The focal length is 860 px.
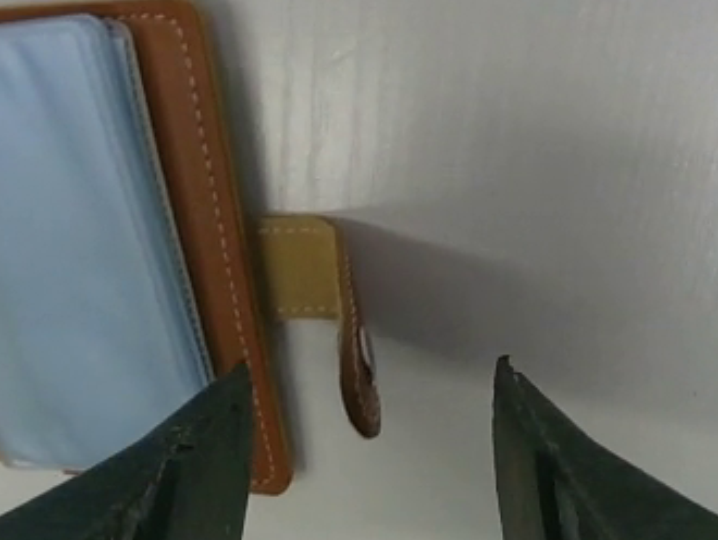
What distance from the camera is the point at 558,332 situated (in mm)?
156

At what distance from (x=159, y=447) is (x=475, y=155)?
72 mm

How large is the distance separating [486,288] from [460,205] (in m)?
0.017

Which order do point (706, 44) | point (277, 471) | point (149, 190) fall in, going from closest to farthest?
point (706, 44) → point (149, 190) → point (277, 471)

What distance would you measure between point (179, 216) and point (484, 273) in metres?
0.056

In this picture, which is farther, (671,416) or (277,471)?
(277,471)

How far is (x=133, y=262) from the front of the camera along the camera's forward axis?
0.531ft

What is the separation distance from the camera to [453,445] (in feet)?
0.568

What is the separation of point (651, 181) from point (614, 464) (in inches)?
2.30

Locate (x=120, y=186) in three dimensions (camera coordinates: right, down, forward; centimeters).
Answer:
(-4.2, -1.5, 15.5)

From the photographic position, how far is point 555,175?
0.144m

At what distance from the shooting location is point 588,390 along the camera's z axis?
0.160 meters

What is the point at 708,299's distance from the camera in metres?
0.146

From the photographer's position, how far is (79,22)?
144mm

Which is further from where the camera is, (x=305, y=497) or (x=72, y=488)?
(x=305, y=497)

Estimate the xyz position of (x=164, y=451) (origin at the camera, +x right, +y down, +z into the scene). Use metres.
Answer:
(-0.024, 0.023, 0.107)

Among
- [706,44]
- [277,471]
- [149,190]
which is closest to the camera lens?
[706,44]

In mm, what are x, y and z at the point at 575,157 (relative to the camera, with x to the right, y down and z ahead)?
(36, -19, 142)

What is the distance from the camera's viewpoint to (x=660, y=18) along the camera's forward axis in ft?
0.423

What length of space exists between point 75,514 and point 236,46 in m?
0.089

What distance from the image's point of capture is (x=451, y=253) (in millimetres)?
155

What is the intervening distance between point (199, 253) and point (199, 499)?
6.0 centimetres
